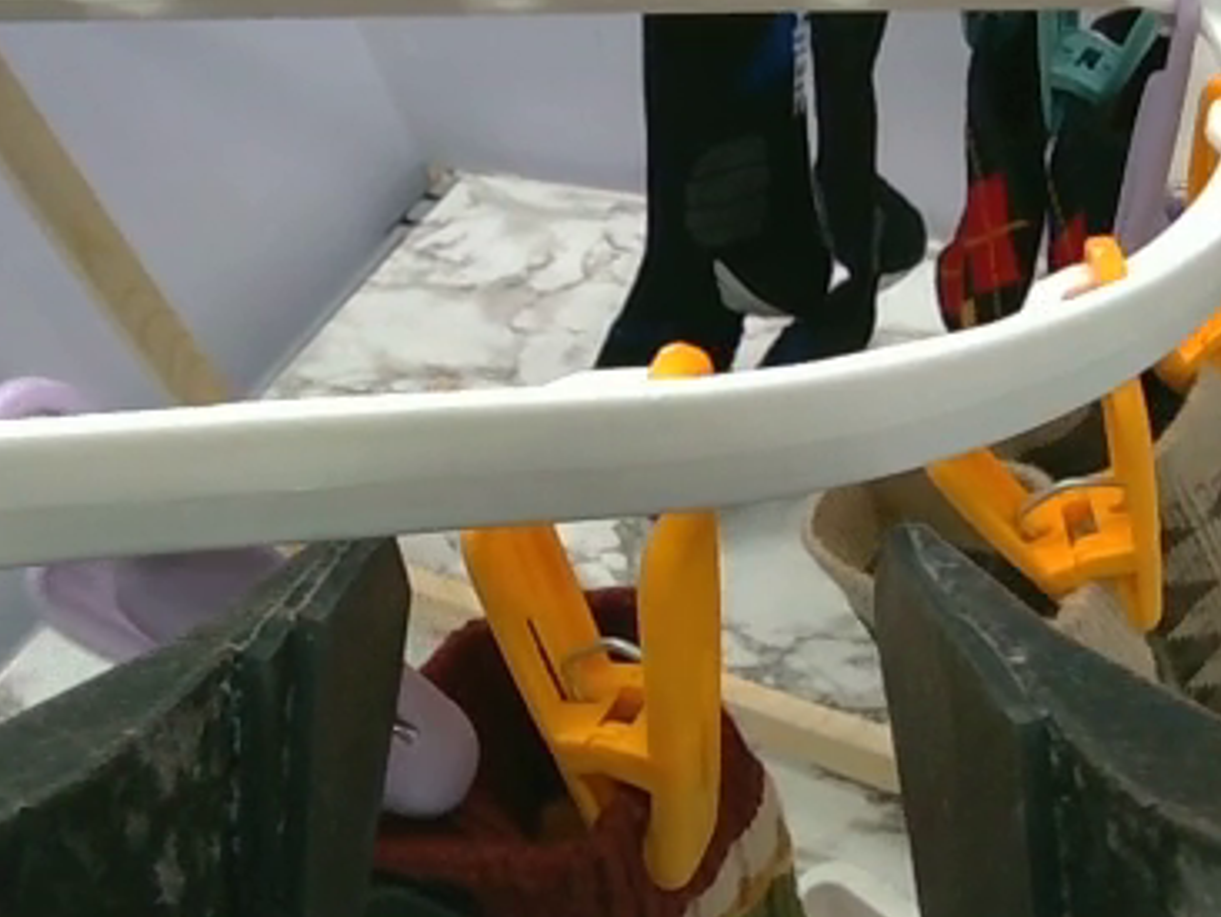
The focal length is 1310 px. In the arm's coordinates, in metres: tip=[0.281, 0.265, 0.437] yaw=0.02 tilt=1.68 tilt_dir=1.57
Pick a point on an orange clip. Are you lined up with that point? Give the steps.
Orange clip: pixel (675, 665)
Where the gripper would land if lowered vertically: (657, 620)
Error right in the picture: about 0.000 m
Error up in the picture: about -0.002 m
Picture right, in the arm's axes = (cos(yaw), sin(yaw)) = (cos(0.02), sin(0.02)) = (1.000, 0.020)
Picture up, in the arm's axes = (-sin(yaw), cos(yaw)) = (-0.020, 1.000)
Move = error right * picture right + error up * picture up = 0.000 * (1.000, 0.020) + (-0.002) * (-0.020, 1.000) = (0.000, -0.002) m
Goal = tip + move = (0.281, 0.265) + (0.000, -0.002) = (0.281, 0.263) m
Distance to move = sqrt(0.000^2 + (-0.002)^2) = 0.002 m
Lined up (within 0.02 m)? 0.002 < 0.02, so yes
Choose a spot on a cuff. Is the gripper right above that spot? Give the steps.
Cuff: pixel (575, 898)
Where the gripper would land if lowered vertically: (657, 620)
Error right in the picture: about -0.021 m
Error up in the picture: about -0.014 m
Picture right, in the arm's axes = (cos(yaw), sin(yaw)) = (cos(0.02), sin(0.02)) = (1.000, 0.020)
Picture up, in the arm's axes = (-sin(yaw), cos(yaw)) = (-0.020, 1.000)
Move = error right * picture right + error up * picture up = -0.021 * (1.000, 0.020) + (-0.014) * (-0.020, 1.000) = (-0.021, -0.014) m
Goal = tip + move = (0.281, 0.265) + (-0.021, -0.014) = (0.260, 0.251) m
Distance to move = sqrt((-0.021)^2 + (-0.014)^2) = 0.025 m
Lined up (within 0.02 m)? 0.025 >= 0.02, so no
